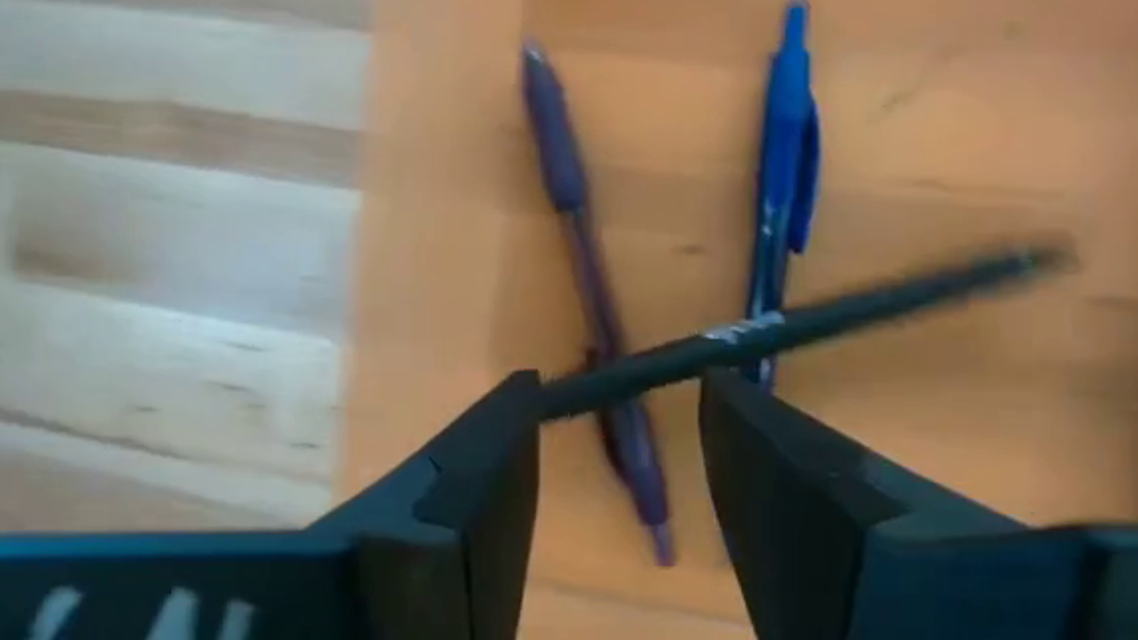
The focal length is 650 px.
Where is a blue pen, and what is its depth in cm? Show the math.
Pixel: (780, 150)
Edge pixels: (775, 310), (803, 2)
Size in pixels = √((803 - 775)² + (310 - 2)²) = 309 px
Physical size ≈ 7.9 cm
Distance from the camera = focal length × physical size / size in pixels = 650 × 7.9 / 309 = 16.6 cm
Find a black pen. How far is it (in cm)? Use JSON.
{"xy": [792, 329], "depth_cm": 16.2}
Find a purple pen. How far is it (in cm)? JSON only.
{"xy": [590, 298], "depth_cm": 17.5}
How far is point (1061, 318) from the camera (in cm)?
16.0
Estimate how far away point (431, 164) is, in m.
0.183
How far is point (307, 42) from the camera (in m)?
0.186
